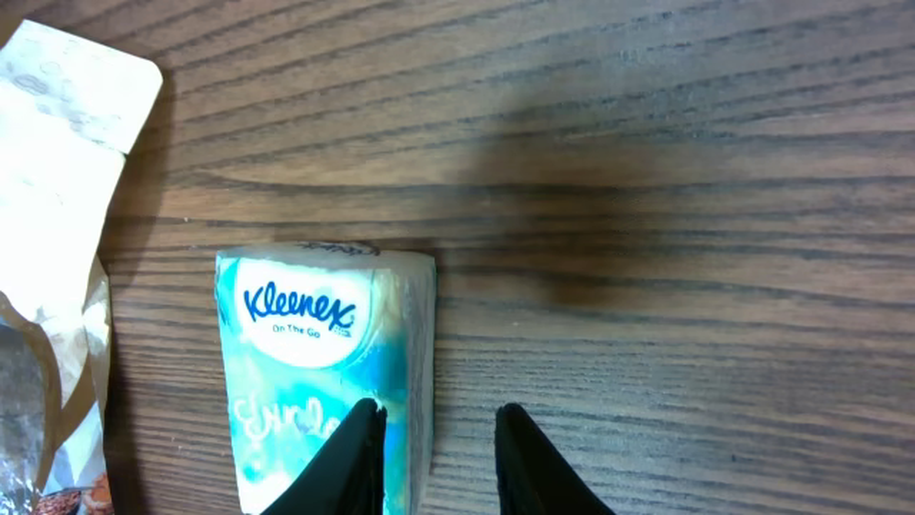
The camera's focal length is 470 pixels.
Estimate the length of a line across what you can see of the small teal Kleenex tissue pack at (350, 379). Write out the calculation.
Real size ≈ 5.2 cm
Edge pixels: (226, 379), (431, 379)
Size in the image = 431 - 226 = 205 px
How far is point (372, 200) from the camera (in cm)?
12.8
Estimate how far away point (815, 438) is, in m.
0.112
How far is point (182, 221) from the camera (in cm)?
14.6
